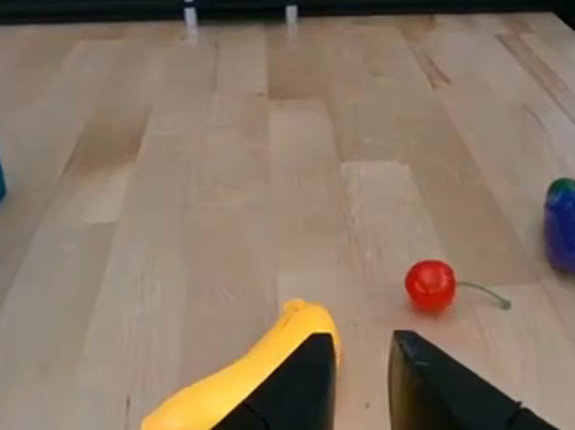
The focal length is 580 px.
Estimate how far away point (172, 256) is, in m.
0.324
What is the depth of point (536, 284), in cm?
30.8
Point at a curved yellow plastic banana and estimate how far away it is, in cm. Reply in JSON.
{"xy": [204, 402], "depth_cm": 21.6}
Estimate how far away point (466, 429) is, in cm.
6.7
